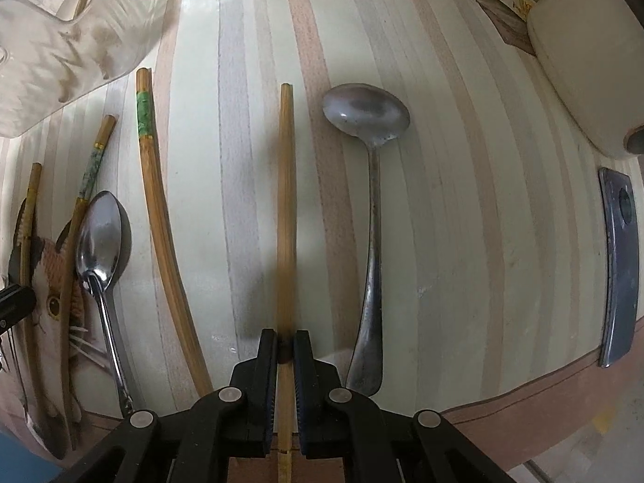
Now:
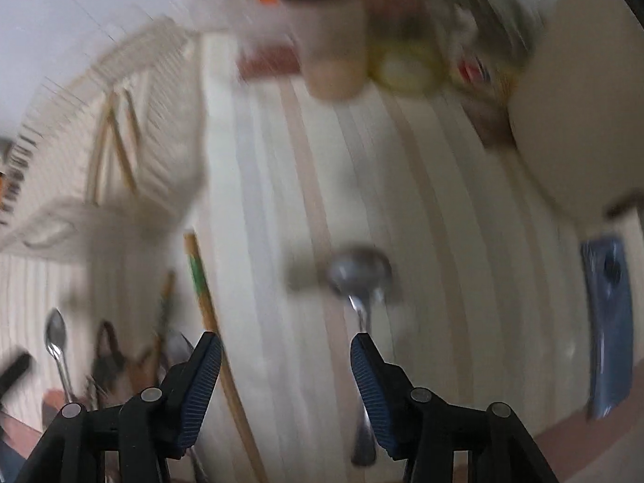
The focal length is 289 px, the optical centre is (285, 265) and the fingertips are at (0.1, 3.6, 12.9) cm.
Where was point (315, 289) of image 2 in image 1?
[303, 125]
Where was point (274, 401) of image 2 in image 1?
[234, 287]
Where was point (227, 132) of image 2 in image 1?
out of view
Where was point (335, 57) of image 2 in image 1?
out of view
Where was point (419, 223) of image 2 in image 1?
[439, 79]
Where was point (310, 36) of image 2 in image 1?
out of view
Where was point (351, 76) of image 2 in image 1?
out of view
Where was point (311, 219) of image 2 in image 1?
[303, 47]
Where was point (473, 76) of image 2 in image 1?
out of view
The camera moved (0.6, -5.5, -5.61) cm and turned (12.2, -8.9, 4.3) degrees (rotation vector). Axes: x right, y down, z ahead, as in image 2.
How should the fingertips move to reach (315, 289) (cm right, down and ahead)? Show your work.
Same point in image 1: (303, 125)
Lens distortion: too large to triangulate
Depth ≈ 19.1 cm
Right of the camera = (x - centre x) * depth / focal length = (315 - 285) * 19.1 / 289 = 2.0 cm
Down from the camera = (y - centre y) * depth / focal length = (289 - 265) * 19.1 / 289 = 1.6 cm
From the fingertips = (right, down, depth) - fingertips = (2.0, 1.6, 19.1) - (0.1, 3.6, 12.9) = (1.9, -2.0, 6.2) cm
Between the fingers? no
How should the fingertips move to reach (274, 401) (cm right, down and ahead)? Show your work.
Same point in image 1: (234, 287)
Lens distortion: too large to triangulate
Depth ≈ 18.4 cm
Right of the camera ≈ -0.8 cm
Down from the camera ≈ 9.4 cm
From the fingertips = (right, down, depth) - fingertips = (-0.8, 9.4, 18.4) - (0.1, 3.6, 12.9) = (-0.9, 5.8, 5.5) cm
Between the fingers? no
